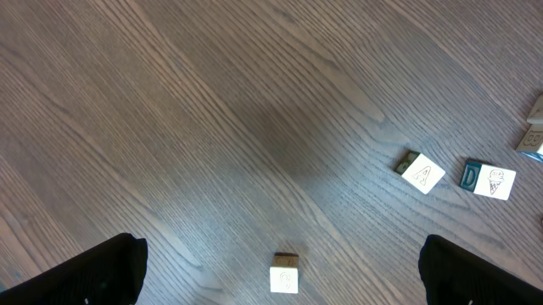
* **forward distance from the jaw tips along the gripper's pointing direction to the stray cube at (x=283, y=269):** 14 centimeters
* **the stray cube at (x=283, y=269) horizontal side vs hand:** Right
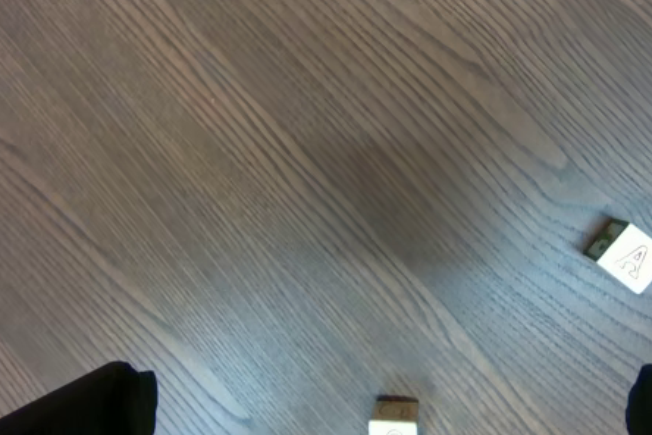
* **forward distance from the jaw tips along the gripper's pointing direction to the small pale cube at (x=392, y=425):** 14 centimeters
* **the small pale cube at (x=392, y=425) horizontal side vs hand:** Right
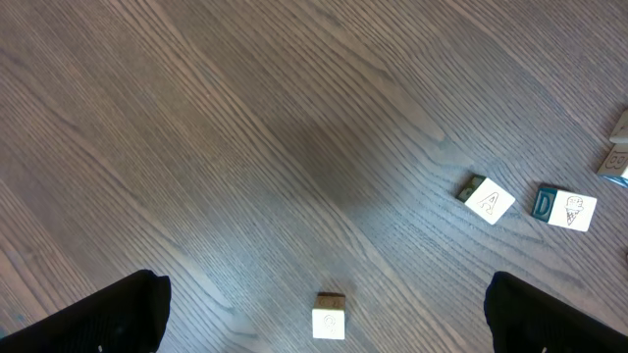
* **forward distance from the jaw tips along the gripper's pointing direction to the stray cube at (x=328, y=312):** 14 centimeters
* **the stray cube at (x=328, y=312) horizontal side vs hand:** Right
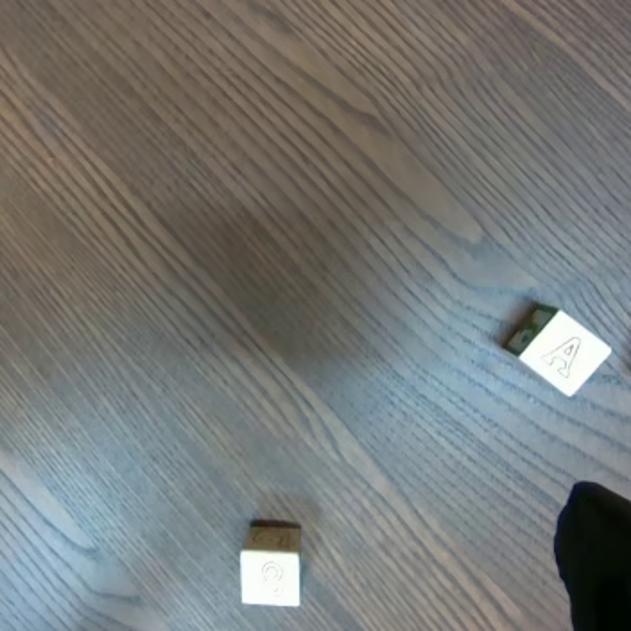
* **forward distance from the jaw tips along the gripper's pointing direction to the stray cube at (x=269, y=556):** 14 centimeters
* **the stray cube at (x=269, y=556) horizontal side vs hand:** Right
